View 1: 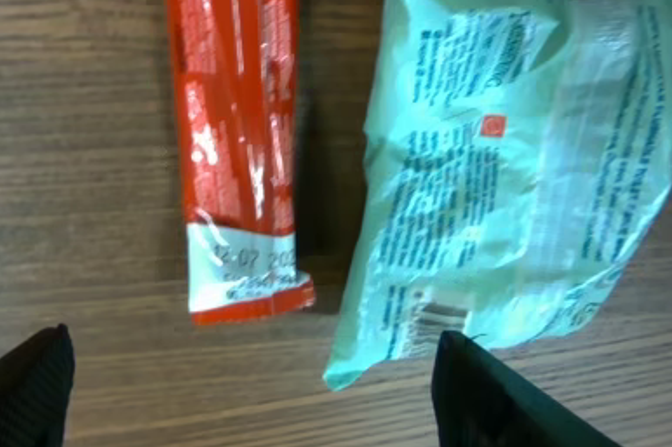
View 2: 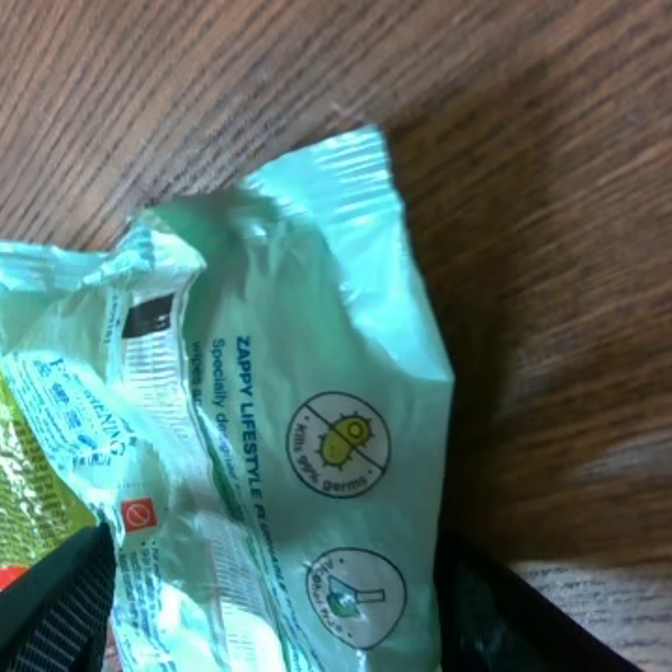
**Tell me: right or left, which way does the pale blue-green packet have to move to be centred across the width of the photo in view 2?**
Right

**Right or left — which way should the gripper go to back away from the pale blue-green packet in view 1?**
Left

